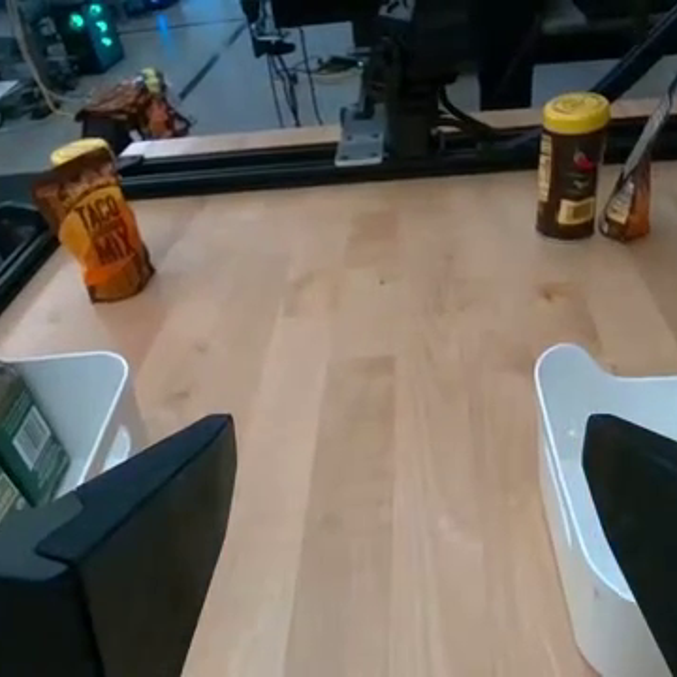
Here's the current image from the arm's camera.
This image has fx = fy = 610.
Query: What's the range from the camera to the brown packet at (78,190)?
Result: 47.6 cm.
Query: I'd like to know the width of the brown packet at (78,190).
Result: 6.1 cm.
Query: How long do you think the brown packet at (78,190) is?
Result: 11.7 cm.
